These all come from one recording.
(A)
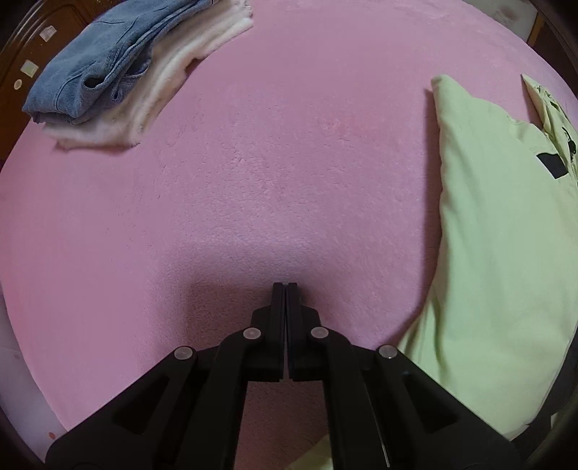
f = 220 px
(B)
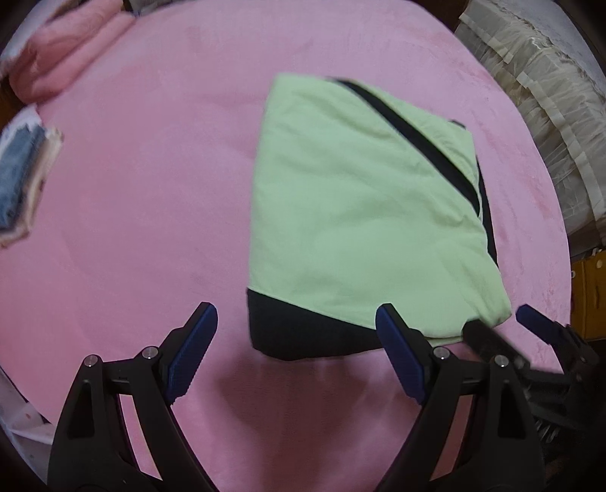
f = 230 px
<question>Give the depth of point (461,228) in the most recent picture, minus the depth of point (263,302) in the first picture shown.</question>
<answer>11.6 cm.</answer>
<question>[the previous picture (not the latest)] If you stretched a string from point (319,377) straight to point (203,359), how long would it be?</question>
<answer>4.2 cm.</answer>
